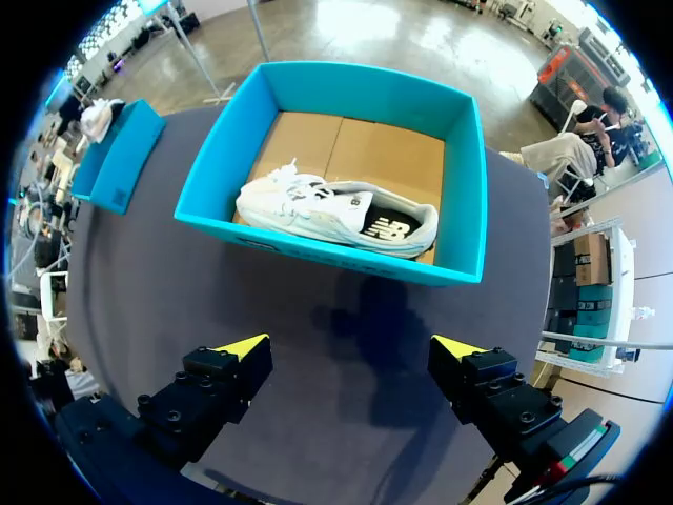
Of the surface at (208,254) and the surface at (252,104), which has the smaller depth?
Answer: surface at (252,104)
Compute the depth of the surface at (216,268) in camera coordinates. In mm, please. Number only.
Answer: 342
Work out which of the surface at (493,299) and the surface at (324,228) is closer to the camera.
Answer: surface at (324,228)
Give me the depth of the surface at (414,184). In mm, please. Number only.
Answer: 364
